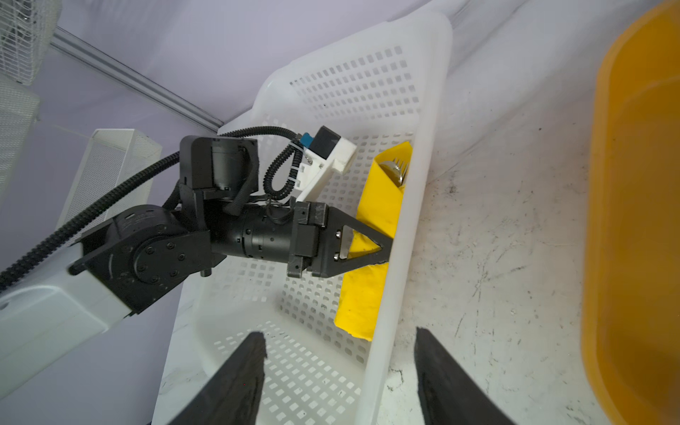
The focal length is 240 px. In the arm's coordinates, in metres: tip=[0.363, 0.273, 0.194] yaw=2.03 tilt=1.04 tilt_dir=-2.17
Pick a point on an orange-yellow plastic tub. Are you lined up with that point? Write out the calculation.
Orange-yellow plastic tub: pixel (617, 259)
Going straight down, the gripper lands at: (453, 322)
Offset right in the image: about 0.106 m
Offset up in the image: about 0.034 m
Image right, in the arm's axes = (cos(yaw), sin(yaw)) = (cos(2.03), sin(2.03)) = (-0.443, 0.896)
Image up, in the arm's axes = (-sin(yaw), cos(yaw)) = (-0.896, -0.443)
Move = offset right * image right + offset up * image up = 0.106 * (-0.443, 0.896) + 0.034 * (-0.896, -0.443) = (-0.077, 0.080) m
Goal = tip + move = (0.363, 0.273) + (-0.077, 0.080) = (0.286, 0.353) m
Distance to move = sqrt((-0.077)^2 + 0.080^2) = 0.111 m
Lined up (within 0.02 m)? 0.111 >= 0.02, so no
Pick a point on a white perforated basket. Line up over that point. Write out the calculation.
White perforated basket: pixel (364, 87)
Going straight down, the gripper lands at: (453, 322)
Offset right in the image: about -0.038 m
Offset up in the image: about 0.235 m
Image right, in the arm's axes = (cos(yaw), sin(yaw)) = (cos(2.03), sin(2.03)) = (-0.443, 0.896)
Image up, in the arm's axes = (-sin(yaw), cos(yaw)) = (-0.896, -0.443)
Move = offset right * image right + offset up * image up = -0.038 * (-0.443, 0.896) + 0.235 * (-0.896, -0.443) = (-0.194, -0.138) m
Goal = tip + move = (0.363, 0.273) + (-0.194, -0.138) = (0.169, 0.135) m
Distance to move = sqrt((-0.194)^2 + (-0.138)^2) = 0.238 m
Lined up before moving (within 0.02 m)? 0.238 >= 0.02, so no
